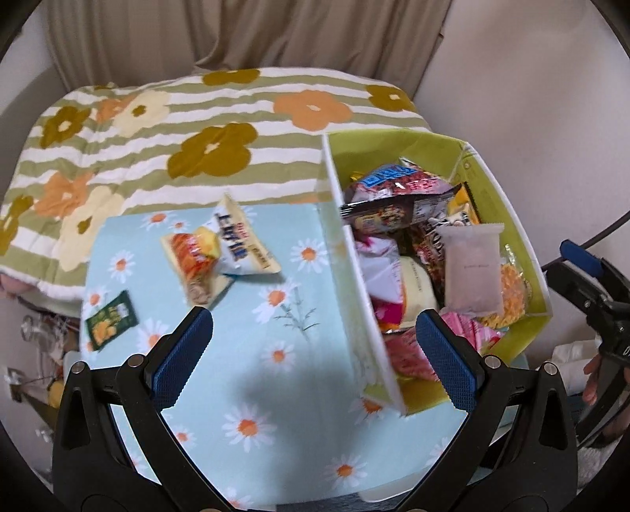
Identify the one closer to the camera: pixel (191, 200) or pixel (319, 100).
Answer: pixel (191, 200)
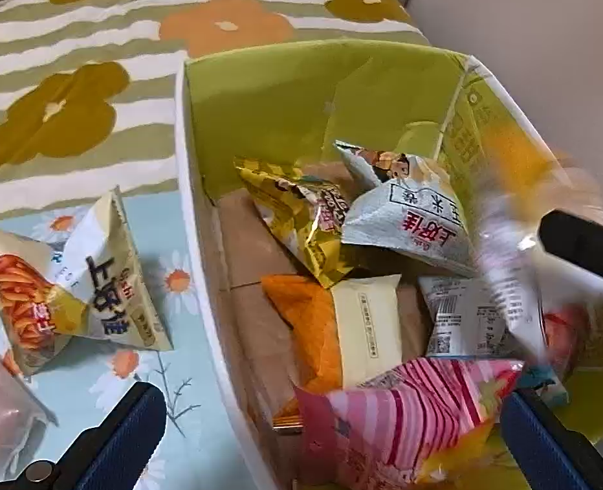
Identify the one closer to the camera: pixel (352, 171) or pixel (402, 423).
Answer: pixel (402, 423)
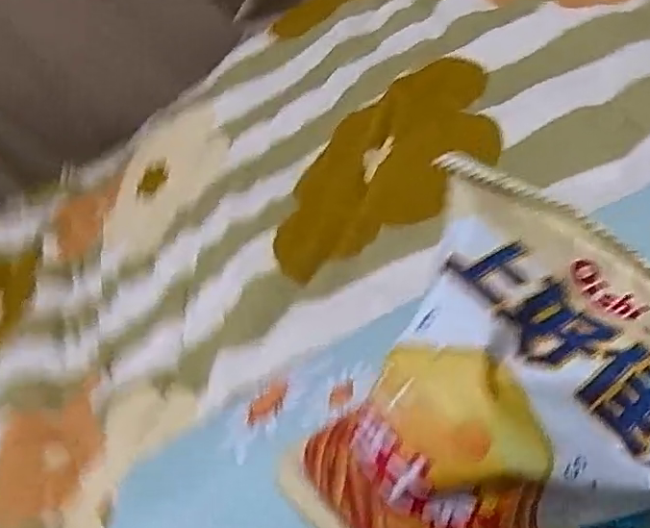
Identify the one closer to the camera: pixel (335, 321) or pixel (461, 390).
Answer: pixel (461, 390)
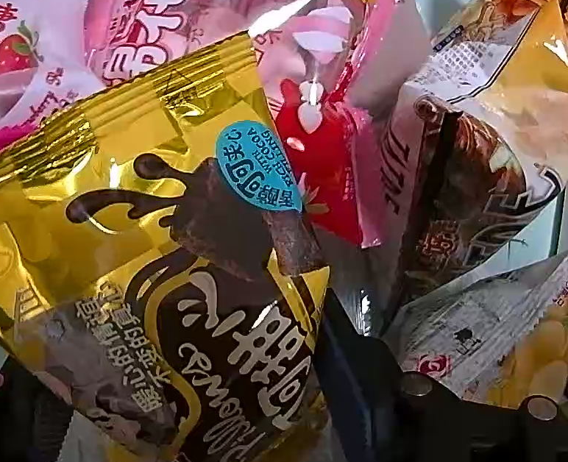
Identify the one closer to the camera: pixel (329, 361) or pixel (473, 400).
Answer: pixel (329, 361)
